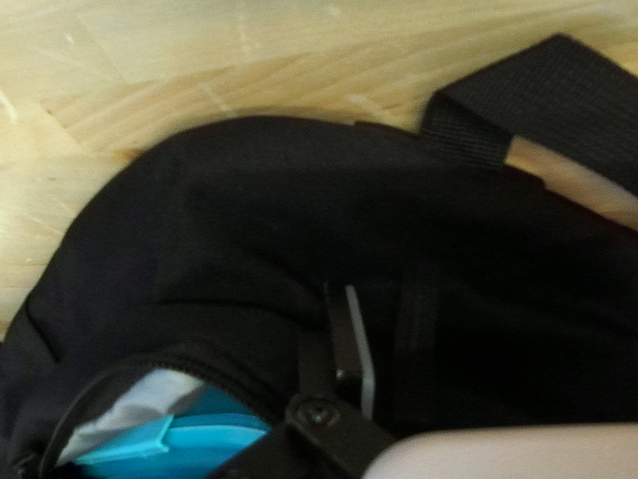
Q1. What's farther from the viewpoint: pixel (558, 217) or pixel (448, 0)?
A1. It's pixel (558, 217).

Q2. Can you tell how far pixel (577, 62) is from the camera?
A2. I'd estimate 150 mm.

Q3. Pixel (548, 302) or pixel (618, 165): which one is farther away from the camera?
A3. Pixel (548, 302), it's more distant.

